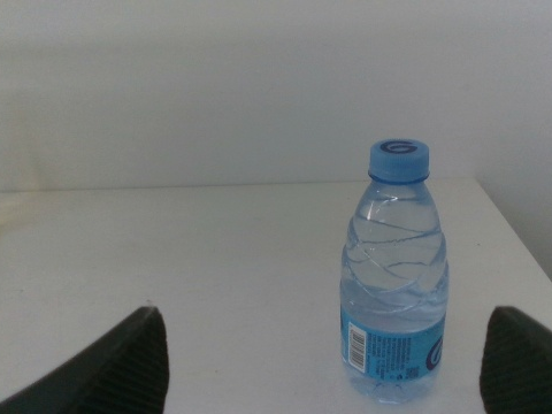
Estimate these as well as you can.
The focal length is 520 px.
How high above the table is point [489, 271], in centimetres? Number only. 0.0
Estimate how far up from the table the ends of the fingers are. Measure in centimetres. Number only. 17.4
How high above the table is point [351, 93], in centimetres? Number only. 11.2
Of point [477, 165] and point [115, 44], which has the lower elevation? point [477, 165]
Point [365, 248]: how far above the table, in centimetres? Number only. 11.0
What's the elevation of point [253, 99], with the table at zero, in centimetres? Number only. 10.8
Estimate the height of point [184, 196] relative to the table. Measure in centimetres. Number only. 0.0
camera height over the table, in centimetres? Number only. 25.4
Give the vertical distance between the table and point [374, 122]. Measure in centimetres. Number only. 7.7
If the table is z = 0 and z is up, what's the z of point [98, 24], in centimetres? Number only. 19.5
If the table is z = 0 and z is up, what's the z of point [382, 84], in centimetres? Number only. 12.1
